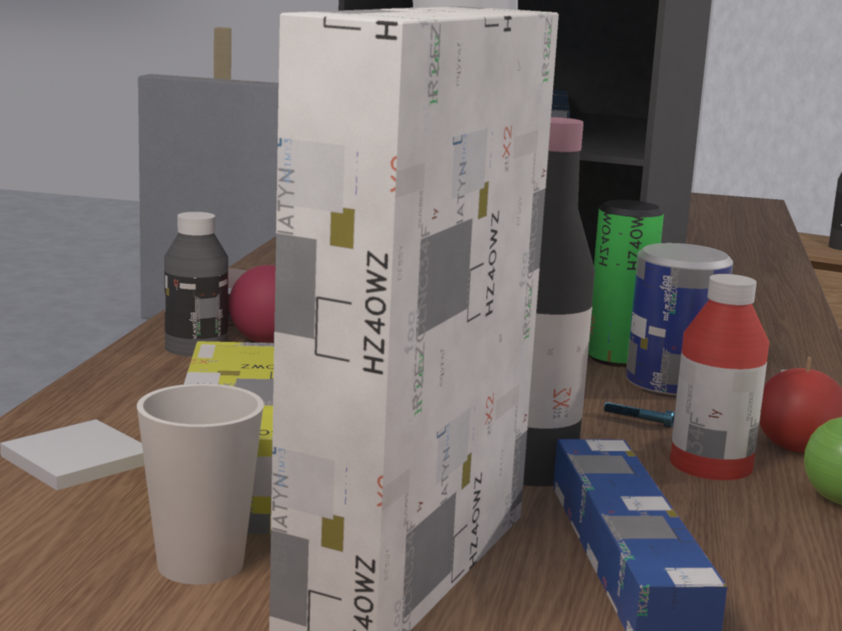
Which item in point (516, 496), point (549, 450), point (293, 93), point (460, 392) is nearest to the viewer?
point (293, 93)

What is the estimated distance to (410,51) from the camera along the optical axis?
532 millimetres

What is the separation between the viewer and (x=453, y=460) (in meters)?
0.653

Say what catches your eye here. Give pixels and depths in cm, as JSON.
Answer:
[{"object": "tile", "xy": [74, 453], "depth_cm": 81.2}, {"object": "can", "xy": [618, 274], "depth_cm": 104.7}]

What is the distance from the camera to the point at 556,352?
0.796 meters

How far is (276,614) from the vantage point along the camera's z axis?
621 mm

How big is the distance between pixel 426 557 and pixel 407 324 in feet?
0.445

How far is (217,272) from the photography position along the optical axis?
3.391 feet

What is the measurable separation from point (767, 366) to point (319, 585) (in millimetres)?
604

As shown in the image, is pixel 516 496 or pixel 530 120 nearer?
pixel 530 120

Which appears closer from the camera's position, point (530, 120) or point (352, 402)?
point (352, 402)

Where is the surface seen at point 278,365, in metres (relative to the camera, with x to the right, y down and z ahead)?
(-0.065, 0.023, 0.586)

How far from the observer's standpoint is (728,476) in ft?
2.769

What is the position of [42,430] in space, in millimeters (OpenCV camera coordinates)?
(-259, 79, 871)

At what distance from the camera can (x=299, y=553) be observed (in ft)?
1.988

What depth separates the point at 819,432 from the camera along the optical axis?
0.810m

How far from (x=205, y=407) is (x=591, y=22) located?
2.651 ft
